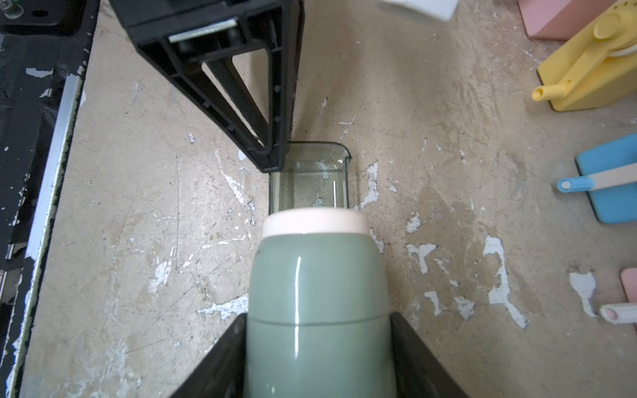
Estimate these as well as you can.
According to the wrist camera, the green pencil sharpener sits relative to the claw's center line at 1.4 inches up.
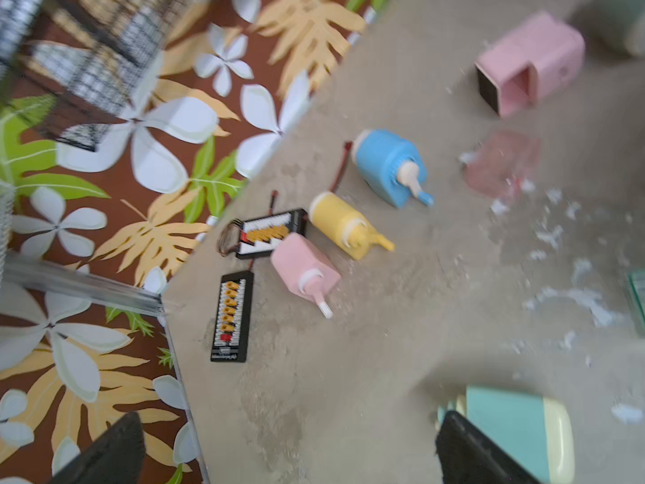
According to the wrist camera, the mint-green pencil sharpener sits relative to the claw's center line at 4.5 inches down.
